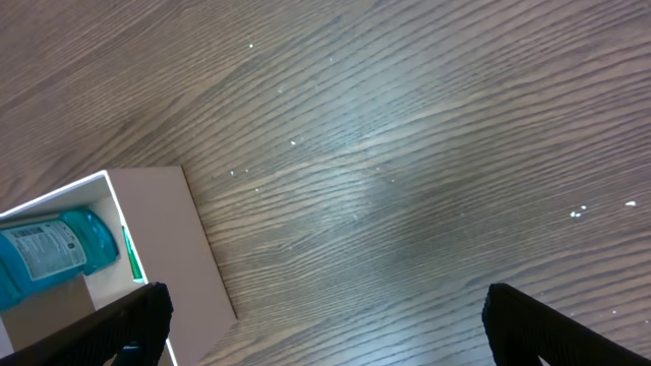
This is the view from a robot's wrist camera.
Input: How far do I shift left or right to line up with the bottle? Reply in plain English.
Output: I'd say 27.2 centimeters left.
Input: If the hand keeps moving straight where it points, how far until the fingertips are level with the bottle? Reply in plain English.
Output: Roughly 20.2 centimeters.
